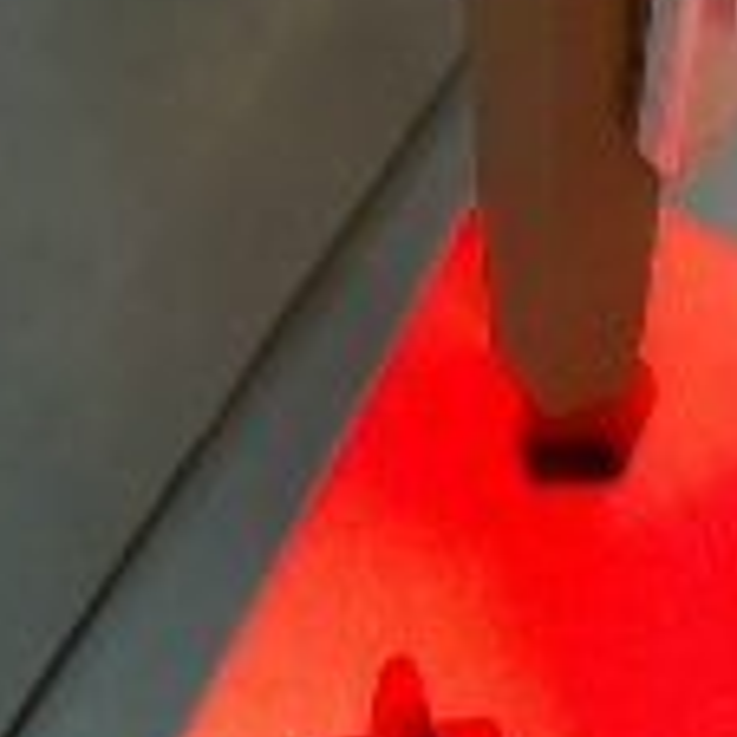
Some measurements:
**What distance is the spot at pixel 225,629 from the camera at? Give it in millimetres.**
273 millimetres

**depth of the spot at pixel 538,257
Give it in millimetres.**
167 millimetres

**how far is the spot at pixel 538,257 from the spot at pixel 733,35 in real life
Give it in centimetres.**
5.0 centimetres

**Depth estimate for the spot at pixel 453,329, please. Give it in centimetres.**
23.6 centimetres

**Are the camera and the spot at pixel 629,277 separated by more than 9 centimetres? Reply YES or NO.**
YES

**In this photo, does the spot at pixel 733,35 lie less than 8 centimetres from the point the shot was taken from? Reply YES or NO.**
NO

